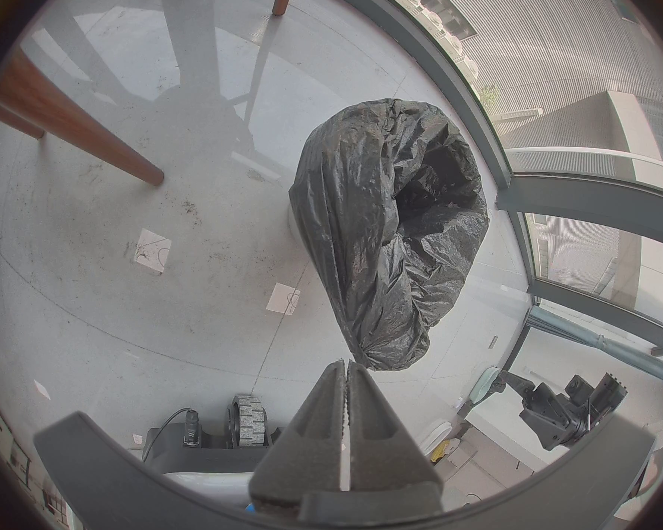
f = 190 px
The distance from the surface at (174,329) to the surface at (206,218) is 222 millimeters.
In camera coordinates, the surface at (381,116) has a depth of 114 millimeters.
The vector from the surface at (238,198) to the surface at (332,107) has a length of 257 millimeters.
In this image, the depth of the surface at (174,329) is roughly 305 millimeters.
The surface at (206,218) lies at roughly 291 millimeters from the camera.
The estimated depth of the surface at (238,198) from the camera is 304 millimeters.
The depth at the surface at (332,107) is 321 millimeters.
